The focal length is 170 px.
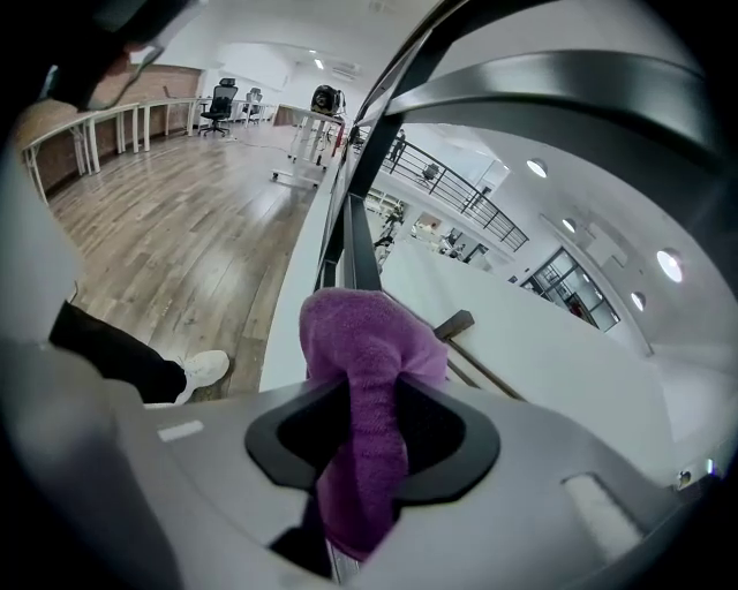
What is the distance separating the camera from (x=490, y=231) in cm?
533.8

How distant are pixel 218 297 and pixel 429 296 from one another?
209.5 cm

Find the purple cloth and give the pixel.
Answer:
[360,347]

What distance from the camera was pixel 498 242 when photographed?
5.585 meters

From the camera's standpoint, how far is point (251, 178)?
138.6cm

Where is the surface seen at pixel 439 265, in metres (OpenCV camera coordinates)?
(0.857, -0.314, 2.117)

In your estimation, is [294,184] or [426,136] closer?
[294,184]

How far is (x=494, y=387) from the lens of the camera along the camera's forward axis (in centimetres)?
114.7

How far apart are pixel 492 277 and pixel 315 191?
199.6cm

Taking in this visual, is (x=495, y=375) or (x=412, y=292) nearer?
(x=495, y=375)

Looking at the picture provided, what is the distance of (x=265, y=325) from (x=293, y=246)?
1.872 feet

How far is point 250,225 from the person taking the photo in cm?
97.7

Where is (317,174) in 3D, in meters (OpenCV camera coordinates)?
(-0.733, -1.543, 2.006)

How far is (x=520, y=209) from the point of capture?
466.5 centimetres

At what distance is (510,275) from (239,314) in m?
8.445

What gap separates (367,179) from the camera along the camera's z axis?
0.278m

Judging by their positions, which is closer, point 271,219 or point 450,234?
point 271,219

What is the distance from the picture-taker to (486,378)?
48.60 inches
